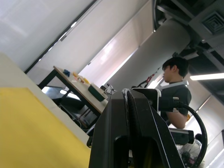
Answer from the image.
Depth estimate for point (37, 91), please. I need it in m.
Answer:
Depth: 0.632 metres.
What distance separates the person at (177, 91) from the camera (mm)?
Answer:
The person at (177, 91) sits about 1047 millimetres away.
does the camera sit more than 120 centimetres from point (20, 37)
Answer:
No
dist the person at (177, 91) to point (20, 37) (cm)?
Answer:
It comes to 119.8 centimetres.
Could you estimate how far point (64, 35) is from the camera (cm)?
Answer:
Approximately 133.6 centimetres.
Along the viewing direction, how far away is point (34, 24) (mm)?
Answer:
Maybe 977 millimetres.
